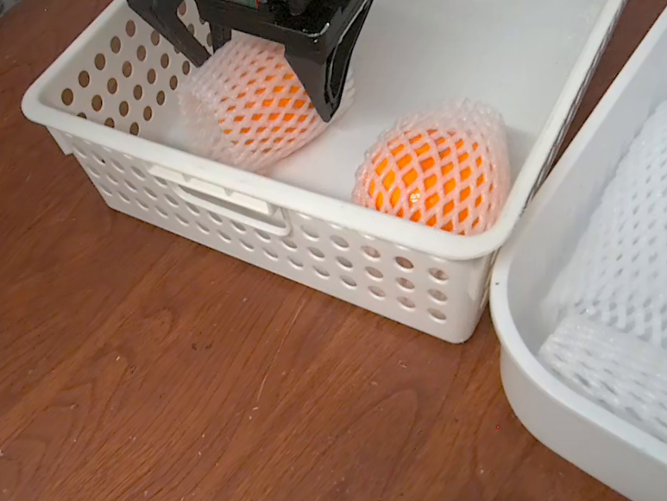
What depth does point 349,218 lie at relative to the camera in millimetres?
233

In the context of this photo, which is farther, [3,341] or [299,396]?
[3,341]

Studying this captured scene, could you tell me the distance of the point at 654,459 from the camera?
181 millimetres

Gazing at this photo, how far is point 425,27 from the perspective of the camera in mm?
414

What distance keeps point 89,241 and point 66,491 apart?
14.8 cm

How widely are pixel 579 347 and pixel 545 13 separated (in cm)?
25.7

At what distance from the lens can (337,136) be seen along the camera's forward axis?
36.8cm

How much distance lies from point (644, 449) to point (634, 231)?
113mm

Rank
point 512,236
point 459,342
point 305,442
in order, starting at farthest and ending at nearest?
1. point 459,342
2. point 305,442
3. point 512,236

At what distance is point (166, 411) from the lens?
0.275 meters

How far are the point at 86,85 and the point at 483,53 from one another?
24.0 cm

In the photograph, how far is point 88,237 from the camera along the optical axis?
13.89 inches

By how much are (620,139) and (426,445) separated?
155 millimetres

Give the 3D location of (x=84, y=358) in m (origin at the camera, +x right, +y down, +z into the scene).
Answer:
(-0.136, 0.055, 0.300)

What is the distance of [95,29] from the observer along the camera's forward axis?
0.333 meters

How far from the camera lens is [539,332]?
0.776ft

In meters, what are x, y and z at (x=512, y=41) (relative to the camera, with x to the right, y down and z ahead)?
(0.108, -0.116, 0.395)

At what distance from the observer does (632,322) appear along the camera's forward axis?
0.242 metres

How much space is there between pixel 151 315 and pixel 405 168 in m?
0.153

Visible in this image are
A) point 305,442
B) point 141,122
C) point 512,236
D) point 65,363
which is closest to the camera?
point 512,236

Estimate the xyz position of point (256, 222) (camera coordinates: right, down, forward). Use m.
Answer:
(-0.038, -0.011, 0.279)

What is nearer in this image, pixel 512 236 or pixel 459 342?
pixel 512 236

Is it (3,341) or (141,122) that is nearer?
(3,341)
